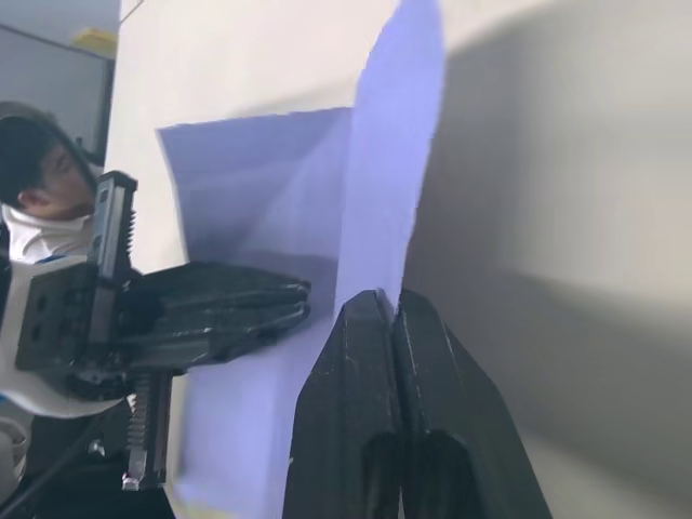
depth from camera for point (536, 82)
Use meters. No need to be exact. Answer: 0.10 meters.
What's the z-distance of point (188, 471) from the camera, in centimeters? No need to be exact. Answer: 18 centimeters.
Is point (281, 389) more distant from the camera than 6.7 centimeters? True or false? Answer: True.
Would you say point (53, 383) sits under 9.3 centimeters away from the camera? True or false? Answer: False.
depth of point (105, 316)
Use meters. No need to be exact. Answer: 0.15 meters.
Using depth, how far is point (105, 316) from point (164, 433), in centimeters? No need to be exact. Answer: 5 centimeters.
